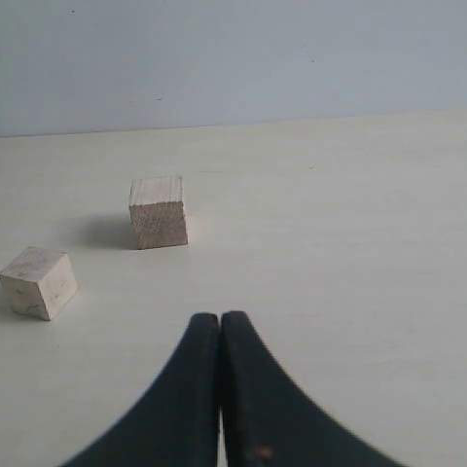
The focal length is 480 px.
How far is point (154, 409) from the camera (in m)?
0.076
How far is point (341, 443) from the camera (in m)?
0.065
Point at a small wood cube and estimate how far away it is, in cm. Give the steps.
Location: (38, 282)
Edge pixels: (12, 307), (67, 258)
Span in pixels = √((67 - 12)² + (307 - 258)²) = 74 px
True span ≈ 5.9 cm
Distance from the camera = focal length × true span / span in pixels = 480 × 5.9 / 74 = 38.3 cm
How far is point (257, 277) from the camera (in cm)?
40.8
